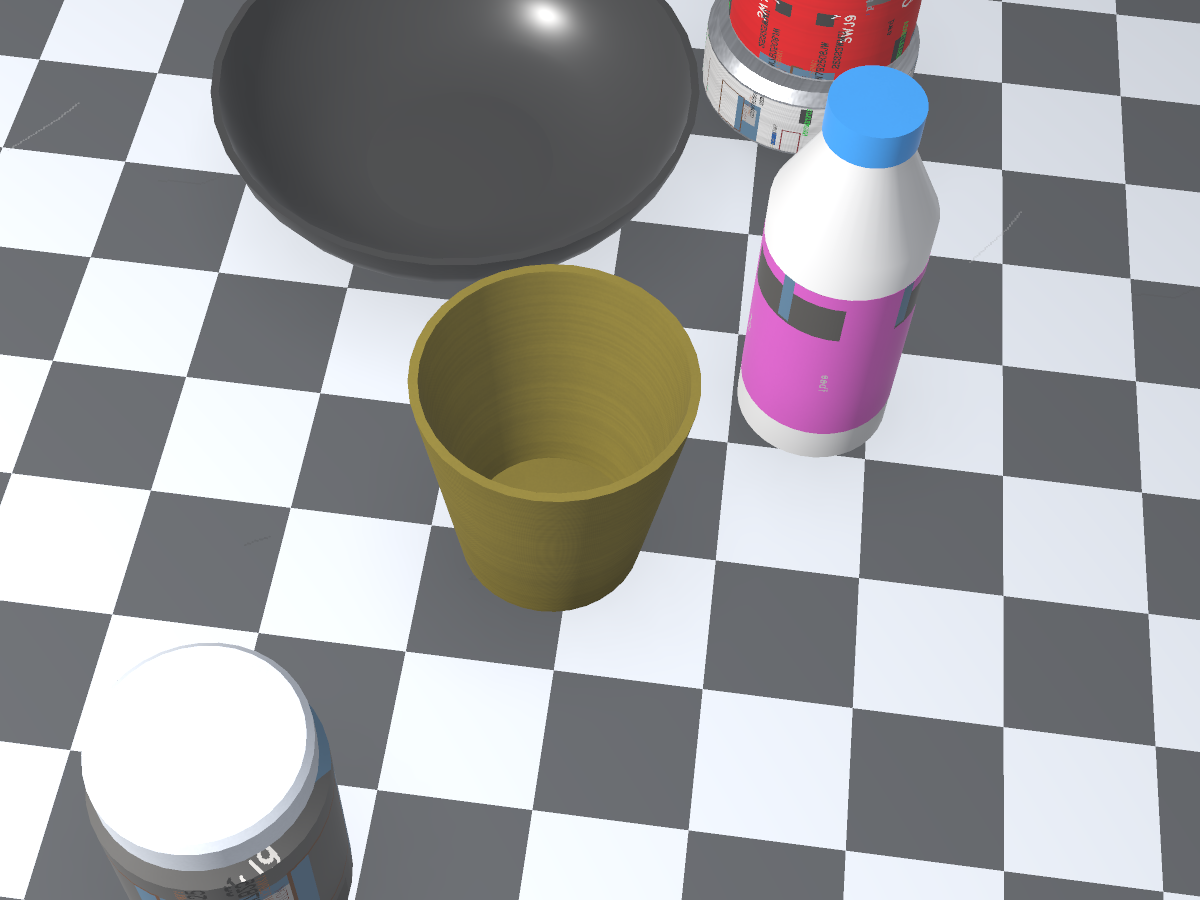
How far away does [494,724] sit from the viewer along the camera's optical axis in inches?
23.05

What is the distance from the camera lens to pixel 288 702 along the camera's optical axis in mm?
477

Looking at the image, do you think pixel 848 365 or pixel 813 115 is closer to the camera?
pixel 848 365

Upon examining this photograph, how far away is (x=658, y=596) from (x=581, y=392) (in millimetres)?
74

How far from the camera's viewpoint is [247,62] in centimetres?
69.8

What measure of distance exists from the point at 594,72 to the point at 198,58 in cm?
16.5

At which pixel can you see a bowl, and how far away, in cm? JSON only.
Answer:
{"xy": [454, 125], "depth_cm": 72.6}

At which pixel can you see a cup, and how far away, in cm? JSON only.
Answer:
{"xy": [553, 423], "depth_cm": 62.6}

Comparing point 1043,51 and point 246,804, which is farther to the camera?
point 1043,51

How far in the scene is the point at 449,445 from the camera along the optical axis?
0.592 m

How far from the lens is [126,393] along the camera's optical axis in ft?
2.141

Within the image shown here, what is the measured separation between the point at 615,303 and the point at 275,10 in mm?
225

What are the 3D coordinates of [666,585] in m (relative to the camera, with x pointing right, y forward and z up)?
(0.023, 0.616, -0.046)

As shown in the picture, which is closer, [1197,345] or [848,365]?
[848,365]

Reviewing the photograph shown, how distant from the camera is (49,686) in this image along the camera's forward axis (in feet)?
1.927

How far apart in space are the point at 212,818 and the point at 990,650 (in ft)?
0.900

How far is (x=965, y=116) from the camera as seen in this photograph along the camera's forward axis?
744 millimetres

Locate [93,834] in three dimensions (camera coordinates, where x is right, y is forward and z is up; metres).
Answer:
(-0.157, 0.560, -0.119)

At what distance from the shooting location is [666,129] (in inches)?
27.36
